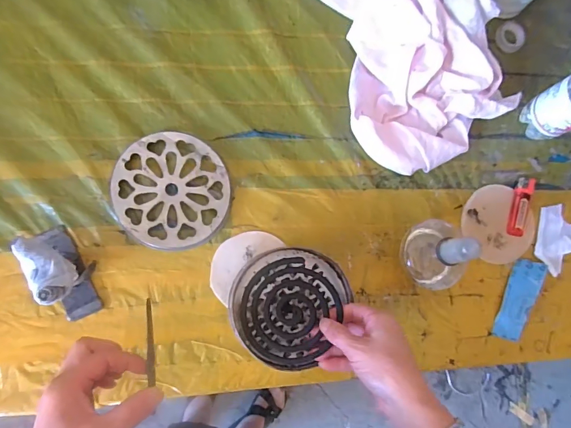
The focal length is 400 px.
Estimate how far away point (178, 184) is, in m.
0.478
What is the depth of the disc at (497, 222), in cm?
54.4
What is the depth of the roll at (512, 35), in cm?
56.1
